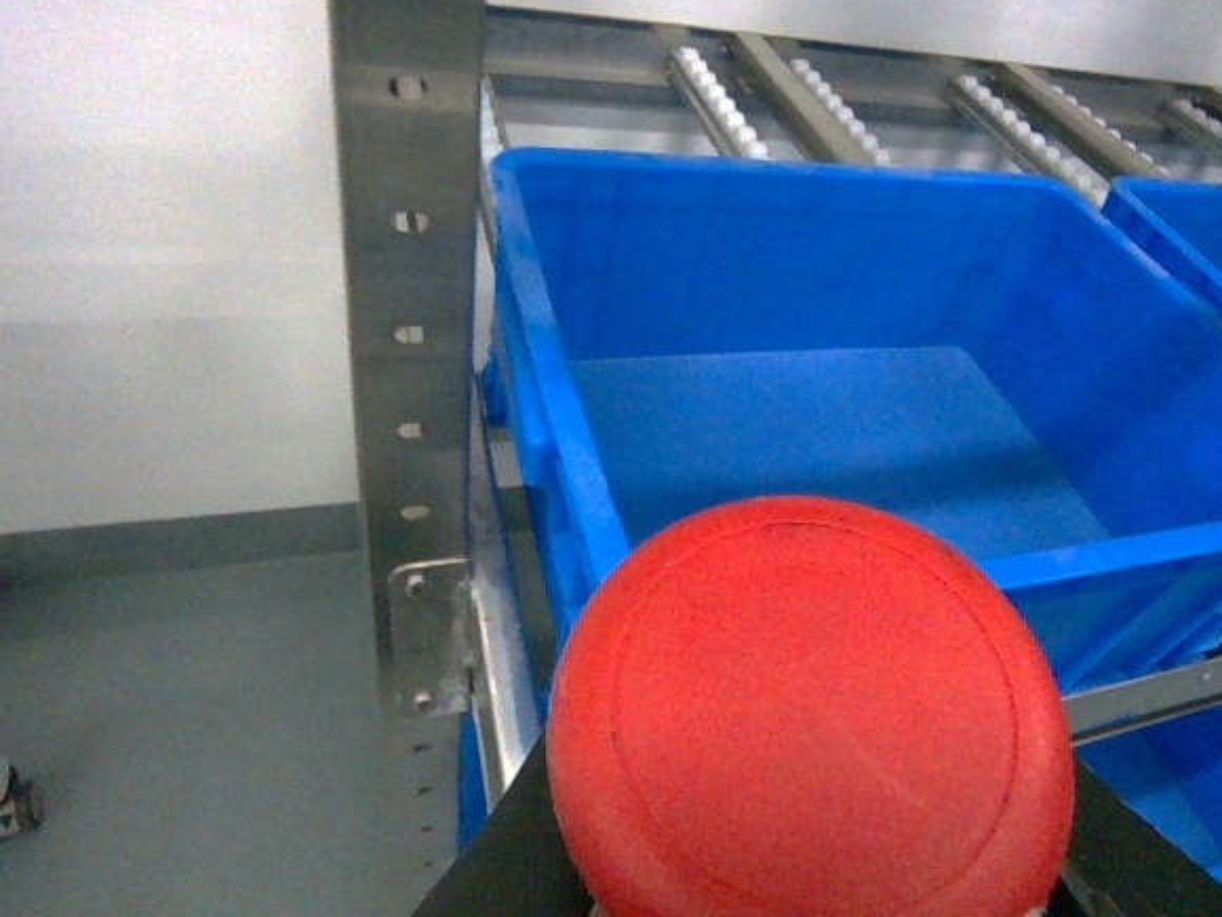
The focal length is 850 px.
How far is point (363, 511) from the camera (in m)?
0.420
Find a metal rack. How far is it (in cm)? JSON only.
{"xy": [414, 209], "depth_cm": 32.1}
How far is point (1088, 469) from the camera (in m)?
0.608
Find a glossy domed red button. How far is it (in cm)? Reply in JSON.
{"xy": [807, 717], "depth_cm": 6.0}
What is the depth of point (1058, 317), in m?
0.620
